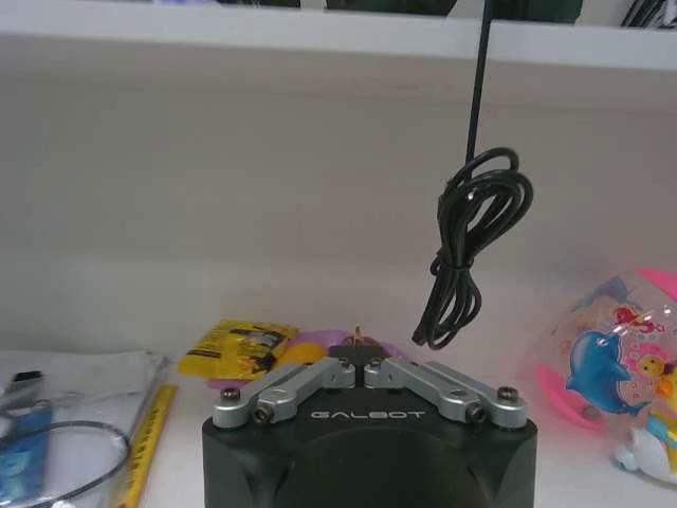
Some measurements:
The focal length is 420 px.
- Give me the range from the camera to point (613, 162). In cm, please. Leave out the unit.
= 45.1
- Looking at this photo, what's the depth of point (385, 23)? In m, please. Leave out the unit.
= 0.198
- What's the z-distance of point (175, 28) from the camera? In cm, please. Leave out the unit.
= 20.0
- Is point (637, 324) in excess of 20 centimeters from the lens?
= Yes
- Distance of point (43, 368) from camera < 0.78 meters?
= Yes
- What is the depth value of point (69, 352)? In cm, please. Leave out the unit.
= 51.3
